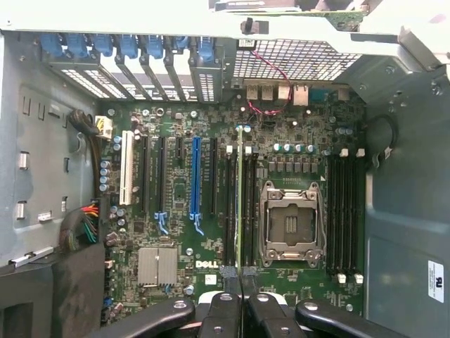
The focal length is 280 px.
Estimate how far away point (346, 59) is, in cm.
24.8
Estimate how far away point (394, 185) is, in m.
0.286
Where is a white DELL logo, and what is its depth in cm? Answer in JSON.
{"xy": [207, 264], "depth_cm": 32.9}
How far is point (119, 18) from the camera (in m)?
0.186
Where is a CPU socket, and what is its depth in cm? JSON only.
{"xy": [291, 218], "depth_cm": 33.2}
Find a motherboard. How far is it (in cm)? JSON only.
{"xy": [181, 163], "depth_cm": 33.4}
